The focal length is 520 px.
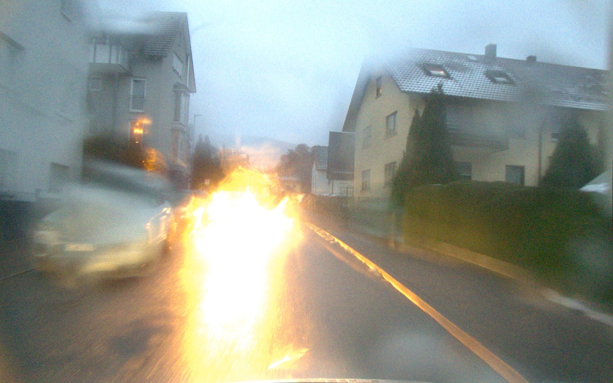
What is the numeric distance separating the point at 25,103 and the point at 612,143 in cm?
1360

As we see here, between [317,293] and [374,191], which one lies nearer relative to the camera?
[317,293]

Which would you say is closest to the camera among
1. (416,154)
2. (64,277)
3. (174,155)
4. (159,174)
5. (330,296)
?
(330,296)

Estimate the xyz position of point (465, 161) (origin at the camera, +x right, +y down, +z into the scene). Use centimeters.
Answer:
(849, -142, 2845)

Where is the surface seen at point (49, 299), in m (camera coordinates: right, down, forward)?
(-3.70, 1.50, 7.27)

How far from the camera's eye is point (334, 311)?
7.01m

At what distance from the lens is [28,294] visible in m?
7.53

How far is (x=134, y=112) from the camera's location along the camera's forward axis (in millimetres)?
35104

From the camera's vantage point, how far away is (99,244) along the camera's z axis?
903 centimetres

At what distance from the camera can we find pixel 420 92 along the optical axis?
89.3 ft

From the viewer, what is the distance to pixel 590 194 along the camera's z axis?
868cm

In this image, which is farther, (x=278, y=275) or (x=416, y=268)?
(x=416, y=268)

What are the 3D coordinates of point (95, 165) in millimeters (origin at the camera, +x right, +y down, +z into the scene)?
(-7945, -808, 18951)

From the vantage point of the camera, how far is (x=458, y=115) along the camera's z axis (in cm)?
2858

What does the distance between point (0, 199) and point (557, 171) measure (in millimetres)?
18134

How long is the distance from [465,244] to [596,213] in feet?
12.4

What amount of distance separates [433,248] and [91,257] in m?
8.83

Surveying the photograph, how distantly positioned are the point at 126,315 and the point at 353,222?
19.9 metres

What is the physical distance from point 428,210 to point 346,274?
5.60 metres

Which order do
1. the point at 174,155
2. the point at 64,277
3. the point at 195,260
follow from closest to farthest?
the point at 64,277 → the point at 195,260 → the point at 174,155

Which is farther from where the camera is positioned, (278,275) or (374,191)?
(374,191)

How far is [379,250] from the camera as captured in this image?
13.4m

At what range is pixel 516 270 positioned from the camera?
9.39 metres
